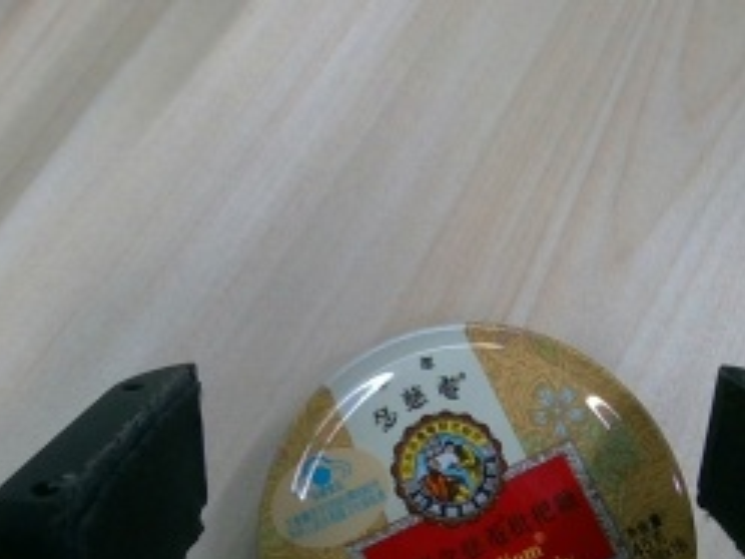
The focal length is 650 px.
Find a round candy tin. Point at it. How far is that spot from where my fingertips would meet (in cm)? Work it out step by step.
Where the fingertips would meet: at (452, 404), depth ≈ 11.4 cm
Round candy tin: at (479, 542), depth ≈ 10.3 cm
Ahead = object depth − fingertip depth = 10.3 − 11.4 = -1.1 cm
Right of the fingertips ≈ 0.3 cm
Down from the fingertips ≈ 2.1 cm
Straight-line distance = √(ahead² + right² + down²) = √((-1.1)² + 0.3² + 2.1²) = 2.4 cm
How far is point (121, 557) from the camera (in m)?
0.071
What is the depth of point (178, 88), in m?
0.146
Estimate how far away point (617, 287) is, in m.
0.140
